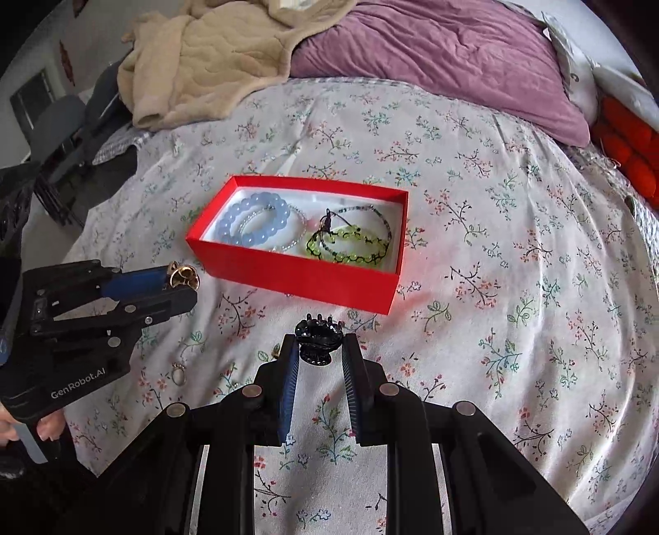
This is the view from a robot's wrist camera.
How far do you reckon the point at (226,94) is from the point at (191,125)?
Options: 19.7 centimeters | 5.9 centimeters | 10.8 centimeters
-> 10.8 centimeters
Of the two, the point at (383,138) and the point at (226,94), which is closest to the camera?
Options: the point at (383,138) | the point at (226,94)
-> the point at (383,138)
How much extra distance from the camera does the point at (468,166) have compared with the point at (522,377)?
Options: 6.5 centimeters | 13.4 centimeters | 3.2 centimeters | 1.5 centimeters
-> 13.4 centimeters
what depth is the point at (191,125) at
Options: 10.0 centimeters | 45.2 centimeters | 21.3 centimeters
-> 45.2 centimeters
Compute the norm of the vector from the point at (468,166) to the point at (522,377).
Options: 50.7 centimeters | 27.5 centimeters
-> 27.5 centimeters
